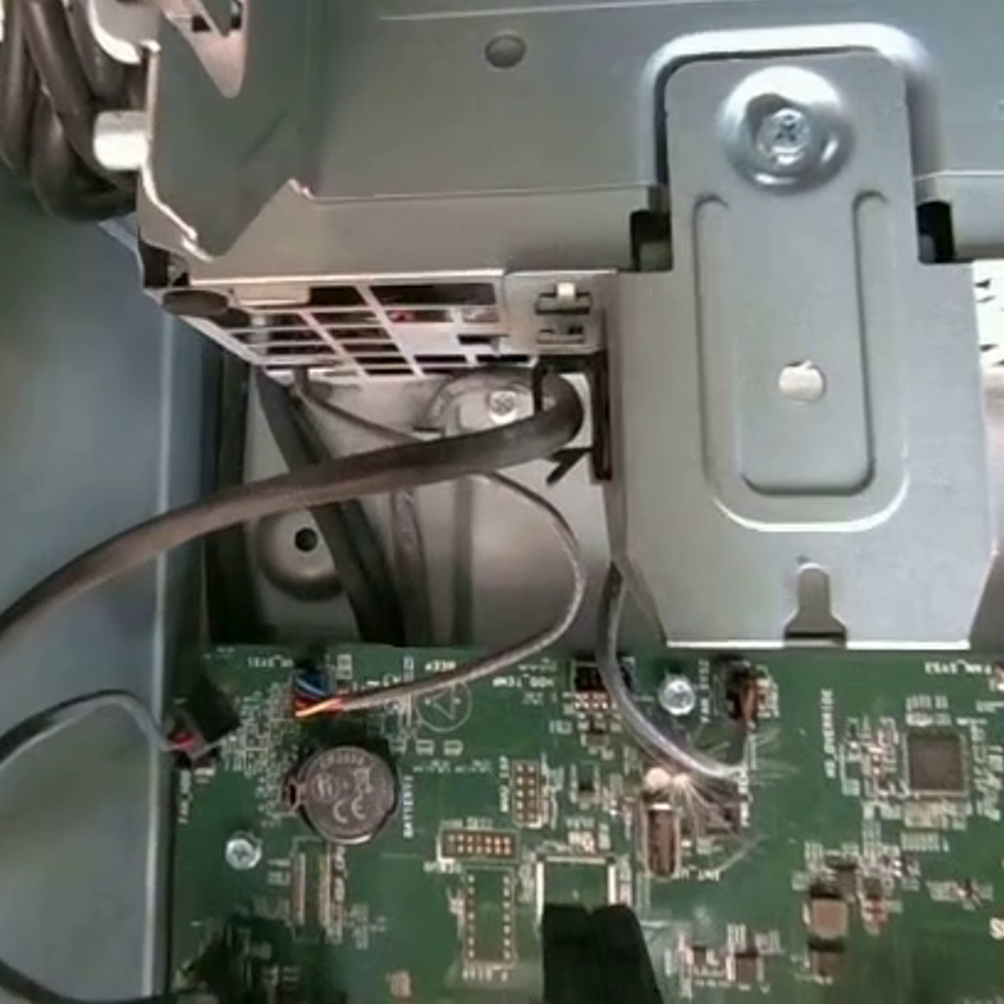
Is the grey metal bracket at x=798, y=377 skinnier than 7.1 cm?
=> Yep.
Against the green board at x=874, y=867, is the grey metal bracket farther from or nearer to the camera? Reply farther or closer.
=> Closer.
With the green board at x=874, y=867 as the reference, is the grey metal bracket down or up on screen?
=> Up.
